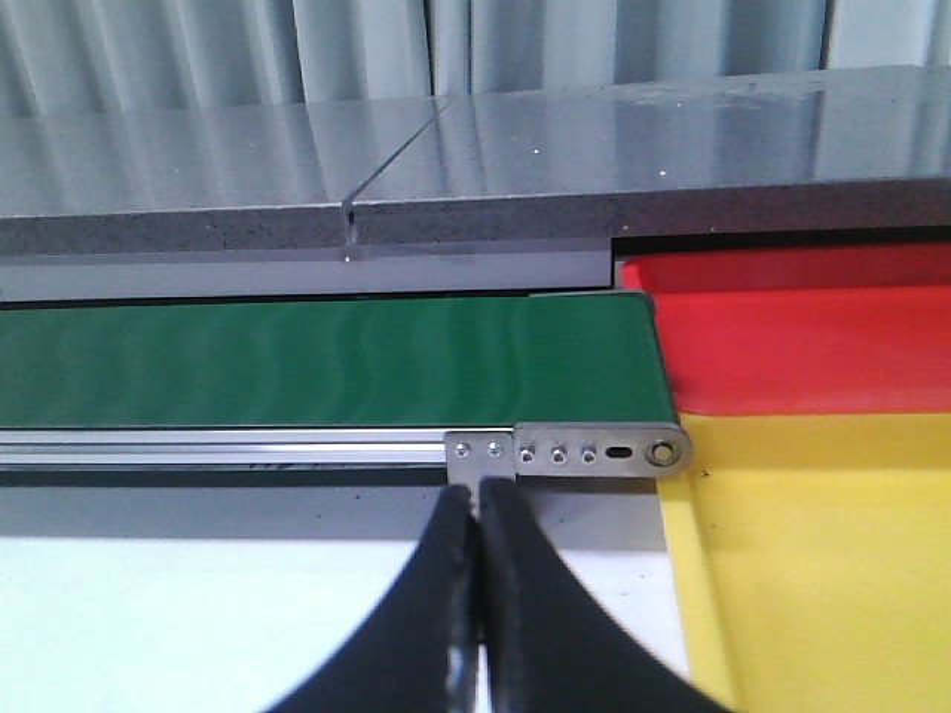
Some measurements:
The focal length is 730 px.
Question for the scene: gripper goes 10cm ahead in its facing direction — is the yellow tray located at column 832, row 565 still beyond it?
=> yes
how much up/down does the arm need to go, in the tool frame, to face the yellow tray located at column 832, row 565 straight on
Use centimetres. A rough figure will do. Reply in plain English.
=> You need 14cm down.
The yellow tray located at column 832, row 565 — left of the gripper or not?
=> no
